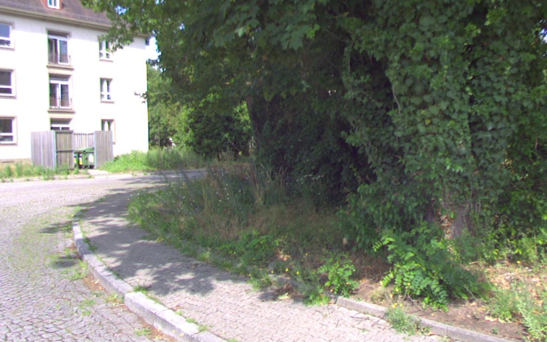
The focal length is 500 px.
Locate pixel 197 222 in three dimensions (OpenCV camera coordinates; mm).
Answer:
(-1208, 787, 8046)

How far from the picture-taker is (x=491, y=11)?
15.8ft

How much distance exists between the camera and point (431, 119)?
4.82 metres

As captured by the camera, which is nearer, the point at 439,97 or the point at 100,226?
the point at 439,97

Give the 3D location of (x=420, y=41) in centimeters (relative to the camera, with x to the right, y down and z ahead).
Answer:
(134, -115, 456)

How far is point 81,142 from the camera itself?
1393 inches

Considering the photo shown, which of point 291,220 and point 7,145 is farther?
point 7,145

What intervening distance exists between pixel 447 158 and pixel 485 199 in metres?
0.87

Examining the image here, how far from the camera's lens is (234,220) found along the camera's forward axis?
802 centimetres

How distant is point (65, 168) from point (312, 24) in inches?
1136

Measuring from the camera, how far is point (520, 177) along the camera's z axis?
17.8 ft

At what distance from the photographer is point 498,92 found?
16.1ft

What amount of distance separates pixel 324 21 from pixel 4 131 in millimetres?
41987

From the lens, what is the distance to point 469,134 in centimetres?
488

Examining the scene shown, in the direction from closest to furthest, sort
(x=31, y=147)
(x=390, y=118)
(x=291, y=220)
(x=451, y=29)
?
1. (x=451, y=29)
2. (x=390, y=118)
3. (x=291, y=220)
4. (x=31, y=147)

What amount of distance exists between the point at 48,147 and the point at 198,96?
49.5 feet

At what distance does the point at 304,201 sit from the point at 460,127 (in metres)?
5.14

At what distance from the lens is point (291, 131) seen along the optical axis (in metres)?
11.3

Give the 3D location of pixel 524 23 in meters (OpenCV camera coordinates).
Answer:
(2.39, -1.36, 4.76)

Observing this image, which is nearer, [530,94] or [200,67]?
[530,94]

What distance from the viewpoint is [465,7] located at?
4.53 metres

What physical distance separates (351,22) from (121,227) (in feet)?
22.3

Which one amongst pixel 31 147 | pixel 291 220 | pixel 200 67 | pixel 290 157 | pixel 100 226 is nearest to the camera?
pixel 291 220
